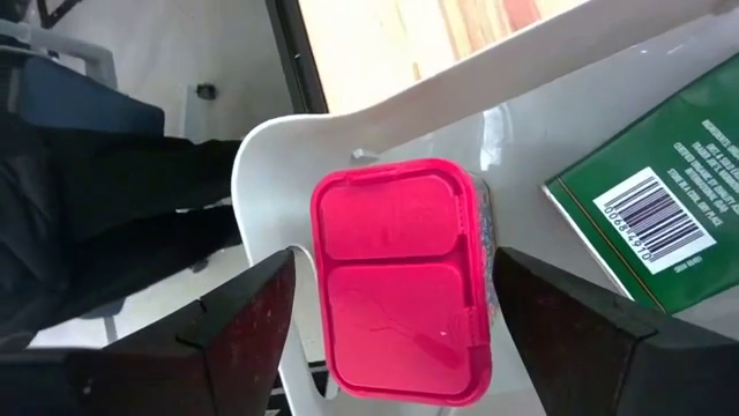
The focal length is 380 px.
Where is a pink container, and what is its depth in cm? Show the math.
Pixel: (398, 277)
Endpoints: (319, 292), (487, 278)
Apparent span = √((487 − 319)² + (292 − 278)²) = 169 px
Physical span ≈ 4.8 cm
Distance from the camera = focal length × physical span ÷ apparent span = 380 × 4.8 ÷ 169 = 10.8 cm
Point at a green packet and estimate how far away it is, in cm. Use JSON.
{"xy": [658, 186], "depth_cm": 11.7}
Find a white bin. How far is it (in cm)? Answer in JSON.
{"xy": [381, 105], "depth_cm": 13.4}
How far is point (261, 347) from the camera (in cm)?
8.1
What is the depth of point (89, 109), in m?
0.754
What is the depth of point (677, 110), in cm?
11.6
